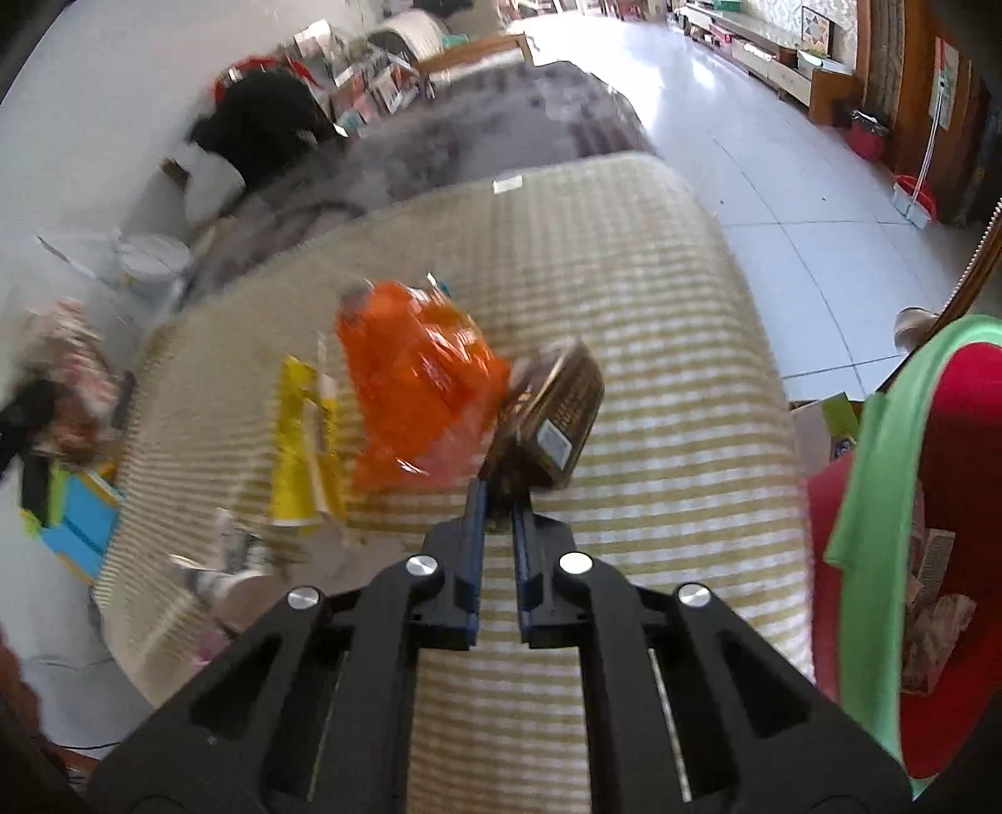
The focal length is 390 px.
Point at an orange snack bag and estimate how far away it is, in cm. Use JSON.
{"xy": [429, 382], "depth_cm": 17.1}
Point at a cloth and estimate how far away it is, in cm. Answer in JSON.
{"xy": [683, 487], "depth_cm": 15.1}
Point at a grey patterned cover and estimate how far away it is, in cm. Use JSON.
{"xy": [495, 123], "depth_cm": 35.3}
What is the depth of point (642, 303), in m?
0.195
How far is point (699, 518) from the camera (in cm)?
14.2
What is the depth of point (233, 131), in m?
0.560
